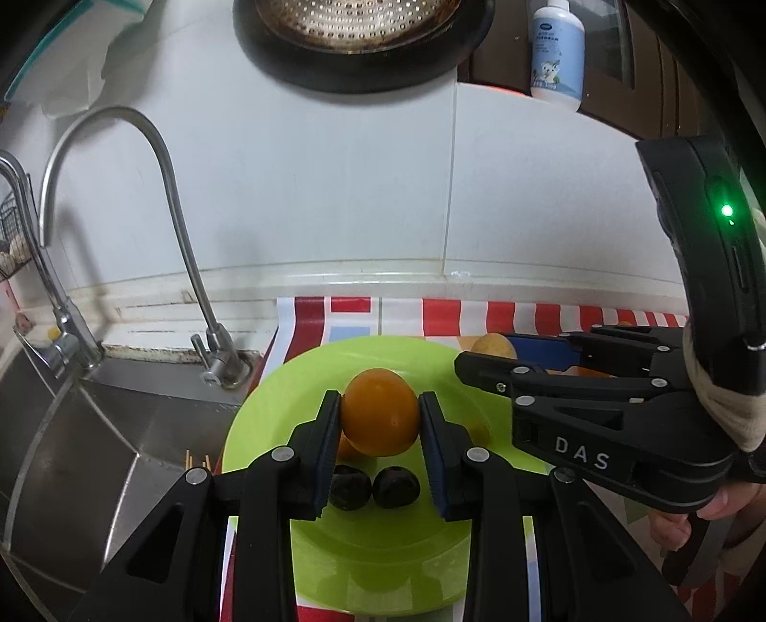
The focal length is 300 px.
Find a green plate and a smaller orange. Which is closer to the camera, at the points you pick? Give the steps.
Green plate: pixel (371, 560), depth ≈ 12.9 cm
Smaller orange: pixel (378, 405), depth ≈ 10.0 cm
Compare the depths: 10.0 < 12.9
Closer: smaller orange
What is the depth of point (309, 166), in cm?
24.0
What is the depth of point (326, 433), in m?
0.09
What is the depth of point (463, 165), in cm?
23.9
